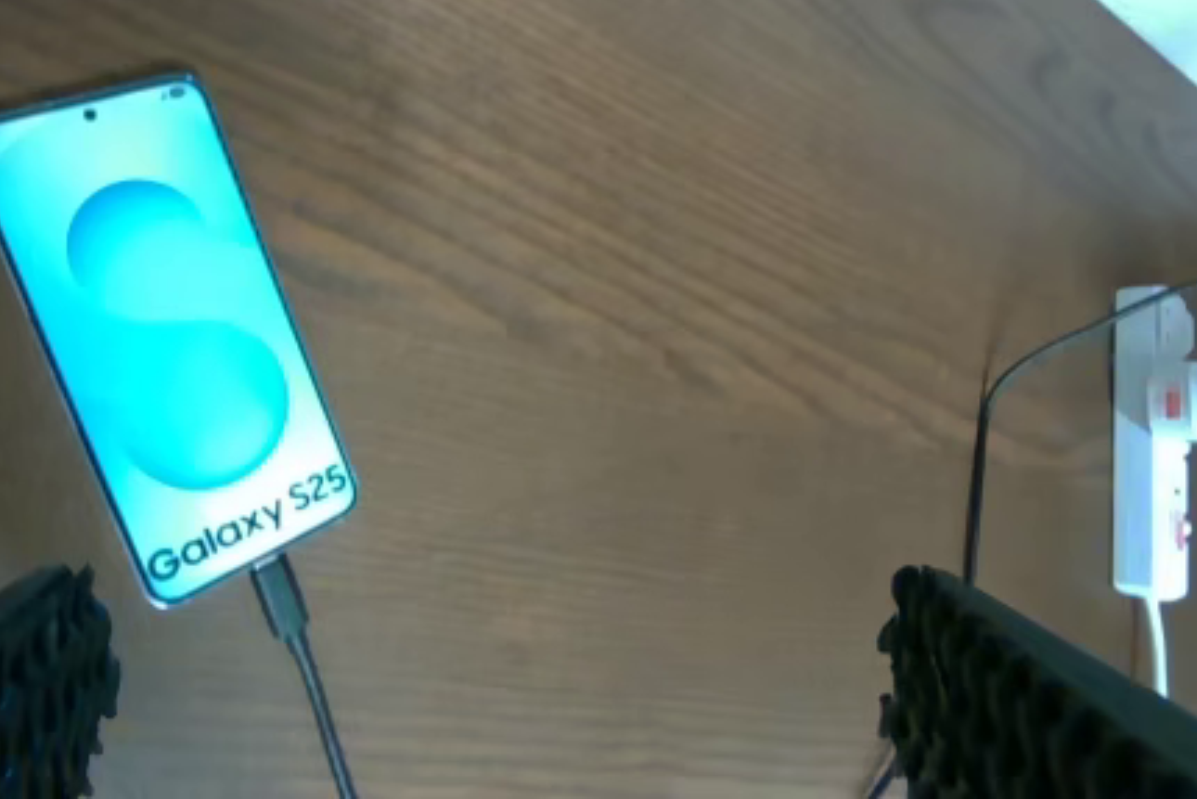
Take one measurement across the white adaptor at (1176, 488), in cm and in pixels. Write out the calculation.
Actual size ≈ 20.1 cm
Opposite edges: (1174, 296), (1178, 597)
Apparent size = √((1178 - 1174)² + (597 - 296)²) = 301 px
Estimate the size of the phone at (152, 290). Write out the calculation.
Actual size ≈ 14.6 cm
Opposite edges: (72, 95), (261, 557)
Apparent size = √((261 - 72)² + (557 - 95)²) = 499 px
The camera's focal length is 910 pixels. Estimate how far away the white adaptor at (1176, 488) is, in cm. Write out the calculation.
Distance from the camera = focal length · actual size / apparent size = 910 · 20.1 / 301 = 60.8 cm
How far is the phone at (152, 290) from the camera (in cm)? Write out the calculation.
Distance from the camera = focal length · actual size / apparent size = 910 · 14.6 / 499 = 26.6 cm
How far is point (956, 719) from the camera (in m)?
0.084
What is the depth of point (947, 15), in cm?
54.4
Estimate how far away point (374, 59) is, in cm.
32.1
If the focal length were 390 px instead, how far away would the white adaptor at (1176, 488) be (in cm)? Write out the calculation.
Distance from the camera = focal length · actual size / apparent size = 390 · 20.1 / 301 = 26.0 cm
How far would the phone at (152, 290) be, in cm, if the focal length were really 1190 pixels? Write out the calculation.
Distance from the camera = focal length · actual size / apparent size = 1190 · 14.6 / 499 = 34.8 cm
